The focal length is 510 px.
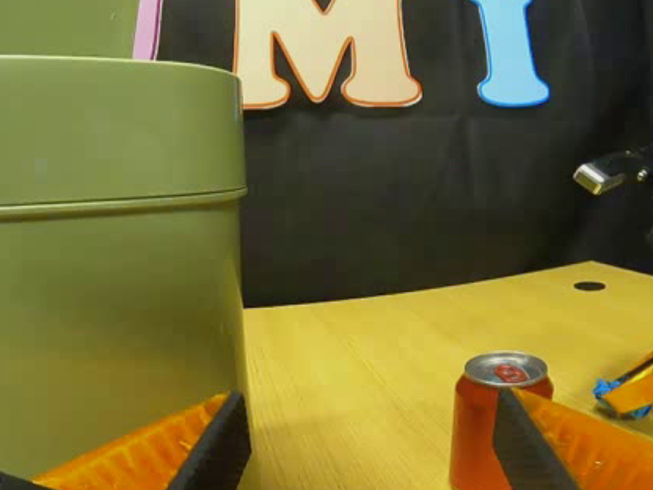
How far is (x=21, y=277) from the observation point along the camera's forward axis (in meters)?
0.113

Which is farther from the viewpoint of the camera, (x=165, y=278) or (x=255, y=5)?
(x=255, y=5)

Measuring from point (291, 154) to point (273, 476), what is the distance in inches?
21.66

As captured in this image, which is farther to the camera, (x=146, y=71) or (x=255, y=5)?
(x=255, y=5)

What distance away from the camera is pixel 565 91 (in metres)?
0.834

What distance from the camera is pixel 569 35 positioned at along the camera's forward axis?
81.7 centimetres

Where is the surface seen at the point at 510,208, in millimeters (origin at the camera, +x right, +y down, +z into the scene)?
(335, -70, 856)

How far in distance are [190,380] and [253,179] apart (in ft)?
1.991

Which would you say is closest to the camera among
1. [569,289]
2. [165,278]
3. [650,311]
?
[165,278]

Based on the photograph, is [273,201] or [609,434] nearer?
[609,434]

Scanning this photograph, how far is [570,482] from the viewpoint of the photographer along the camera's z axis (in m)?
0.087

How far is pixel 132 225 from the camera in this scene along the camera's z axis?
0.126 metres

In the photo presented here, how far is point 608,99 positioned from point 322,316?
2.464 feet

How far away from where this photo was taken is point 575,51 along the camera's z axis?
825 millimetres

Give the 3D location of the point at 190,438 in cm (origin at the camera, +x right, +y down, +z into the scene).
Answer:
(-3.5, 5.8, 11.7)

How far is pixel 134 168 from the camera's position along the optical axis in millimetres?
122

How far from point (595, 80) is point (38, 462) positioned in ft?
3.471

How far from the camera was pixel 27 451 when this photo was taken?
0.125m

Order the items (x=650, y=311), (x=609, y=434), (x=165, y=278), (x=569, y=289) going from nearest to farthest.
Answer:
(x=609, y=434) → (x=165, y=278) → (x=650, y=311) → (x=569, y=289)

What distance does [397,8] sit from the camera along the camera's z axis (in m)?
0.737

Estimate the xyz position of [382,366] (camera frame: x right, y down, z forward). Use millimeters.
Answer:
(54, 140, 485)

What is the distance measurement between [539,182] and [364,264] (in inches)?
14.83

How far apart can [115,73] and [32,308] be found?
0.243 ft
